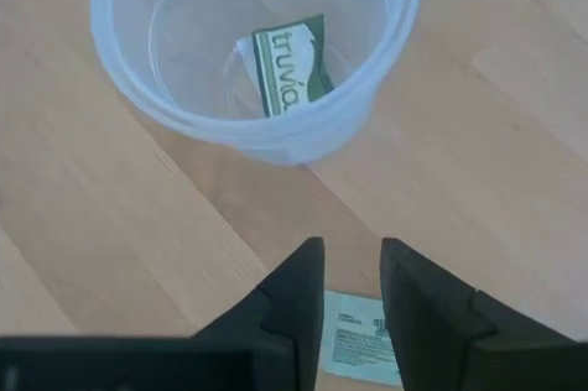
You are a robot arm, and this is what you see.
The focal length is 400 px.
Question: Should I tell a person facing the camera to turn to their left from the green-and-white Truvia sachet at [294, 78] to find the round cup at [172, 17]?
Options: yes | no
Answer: no

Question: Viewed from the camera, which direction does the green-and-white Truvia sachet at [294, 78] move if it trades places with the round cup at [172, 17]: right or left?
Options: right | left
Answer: left

